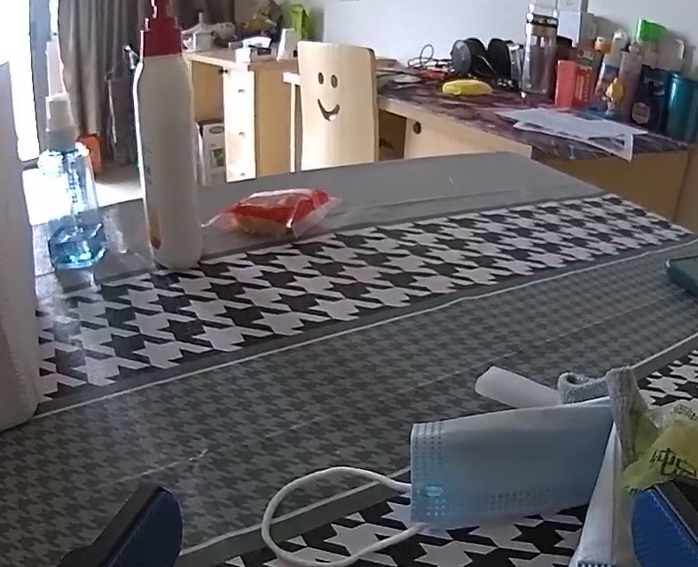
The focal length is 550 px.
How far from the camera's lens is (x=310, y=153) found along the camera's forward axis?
4.477 ft

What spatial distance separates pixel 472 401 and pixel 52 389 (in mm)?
210

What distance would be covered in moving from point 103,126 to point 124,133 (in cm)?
33.7

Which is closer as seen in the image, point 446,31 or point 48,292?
point 48,292

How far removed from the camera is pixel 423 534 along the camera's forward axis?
18.1 cm

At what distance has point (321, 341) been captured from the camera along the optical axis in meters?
0.291

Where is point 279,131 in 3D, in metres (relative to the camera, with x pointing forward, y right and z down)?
(1.810, -0.241, -0.517)

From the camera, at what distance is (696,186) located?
1.021 m

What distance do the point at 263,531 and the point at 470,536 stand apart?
75 mm

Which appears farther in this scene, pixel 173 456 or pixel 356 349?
pixel 356 349

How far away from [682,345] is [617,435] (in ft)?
0.570

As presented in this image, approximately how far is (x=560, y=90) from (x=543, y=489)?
1138mm

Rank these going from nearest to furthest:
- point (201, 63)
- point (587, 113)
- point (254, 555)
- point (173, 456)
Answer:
point (254, 555) → point (173, 456) → point (587, 113) → point (201, 63)

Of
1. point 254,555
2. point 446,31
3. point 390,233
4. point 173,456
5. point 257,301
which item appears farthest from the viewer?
point 446,31

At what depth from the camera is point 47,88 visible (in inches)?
121.00

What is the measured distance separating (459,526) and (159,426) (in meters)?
0.136

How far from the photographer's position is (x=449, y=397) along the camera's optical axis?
250 millimetres

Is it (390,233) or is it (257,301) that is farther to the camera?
(390,233)

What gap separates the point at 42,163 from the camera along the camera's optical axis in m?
0.334

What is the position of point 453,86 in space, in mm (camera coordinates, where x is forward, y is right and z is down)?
(1100, 214, -423)

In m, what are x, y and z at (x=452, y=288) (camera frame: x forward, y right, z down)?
(0.343, 0.066, 0.003)

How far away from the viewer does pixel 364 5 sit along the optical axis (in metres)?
2.000

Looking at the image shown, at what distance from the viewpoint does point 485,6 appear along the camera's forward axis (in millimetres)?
1460
